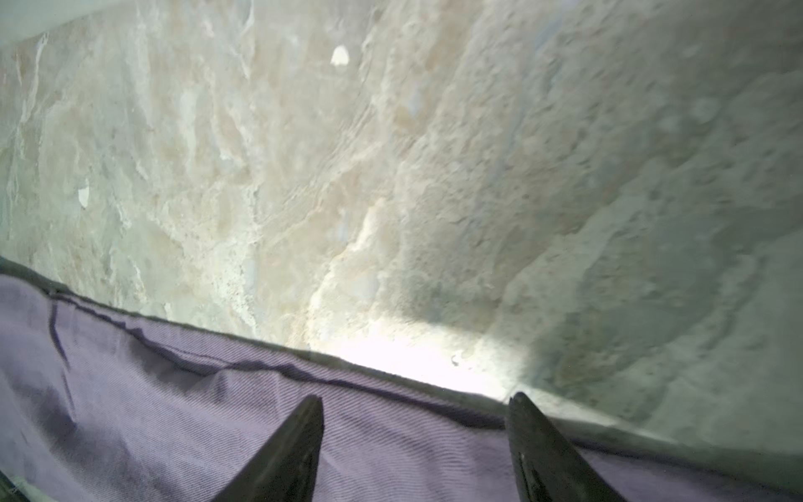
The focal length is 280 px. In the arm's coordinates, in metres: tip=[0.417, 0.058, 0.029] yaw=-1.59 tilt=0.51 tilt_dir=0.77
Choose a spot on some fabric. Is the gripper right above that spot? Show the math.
Fabric: pixel (140, 406)
Where the gripper would land: (429, 371)
Gap right in the image ≈ -0.222 m
Gap up in the image ≈ -0.071 m
Image right, in the arm's axes = (cos(yaw), sin(yaw)) = (cos(-1.59), sin(-1.59)) = (-0.019, -1.000)
Image up, in the arm's axes = (-sin(yaw), cos(yaw)) = (1.000, -0.019)
Move = gap right × image right + gap up × image up = -0.222 × (-0.019, -1.000) + (-0.071) × (1.000, -0.019) = (-0.067, 0.223) m
Goal = tip + move = (0.417, 0.058) + (-0.067, 0.223) = (0.350, 0.281) m
Distance to move = √((-0.067)² + 0.223²) = 0.233 m
Lined up (within 0.02 m)? 0.233 ≥ 0.02, so no
